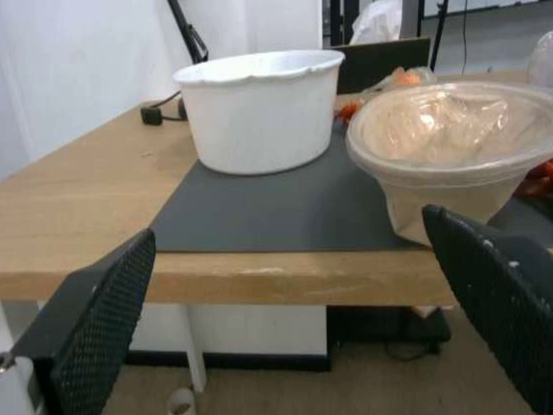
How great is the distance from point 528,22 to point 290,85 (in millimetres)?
3103

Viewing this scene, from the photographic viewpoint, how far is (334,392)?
1.079 meters

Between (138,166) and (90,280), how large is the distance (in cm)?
41.2

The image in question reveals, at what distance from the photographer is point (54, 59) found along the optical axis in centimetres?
86.6

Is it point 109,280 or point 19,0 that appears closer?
point 109,280

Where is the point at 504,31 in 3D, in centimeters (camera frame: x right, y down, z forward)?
(178.6, -103.9, 261.4)

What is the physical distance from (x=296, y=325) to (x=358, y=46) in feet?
2.289

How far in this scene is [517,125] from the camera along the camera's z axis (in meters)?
0.289

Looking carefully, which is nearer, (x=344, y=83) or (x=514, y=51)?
(x=344, y=83)

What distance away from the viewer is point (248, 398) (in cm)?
107.3

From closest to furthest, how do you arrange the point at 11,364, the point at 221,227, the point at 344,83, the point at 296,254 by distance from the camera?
the point at 11,364
the point at 296,254
the point at 221,227
the point at 344,83

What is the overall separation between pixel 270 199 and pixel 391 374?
977 millimetres

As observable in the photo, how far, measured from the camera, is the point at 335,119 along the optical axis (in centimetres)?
54.8

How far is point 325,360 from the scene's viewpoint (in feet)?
3.713

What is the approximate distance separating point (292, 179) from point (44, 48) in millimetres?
874

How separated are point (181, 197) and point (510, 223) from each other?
0.308 m

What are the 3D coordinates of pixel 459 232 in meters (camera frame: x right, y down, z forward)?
(0.055, 0.006, 0.100)

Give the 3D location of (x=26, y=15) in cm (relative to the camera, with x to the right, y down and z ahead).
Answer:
(-67.4, -38.9, 83.4)

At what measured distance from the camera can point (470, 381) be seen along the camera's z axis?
1.092 meters

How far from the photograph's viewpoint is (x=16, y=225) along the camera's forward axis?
0.341m

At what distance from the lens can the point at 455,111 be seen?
334mm

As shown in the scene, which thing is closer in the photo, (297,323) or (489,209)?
(489,209)

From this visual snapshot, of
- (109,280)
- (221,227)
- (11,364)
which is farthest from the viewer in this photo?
(221,227)
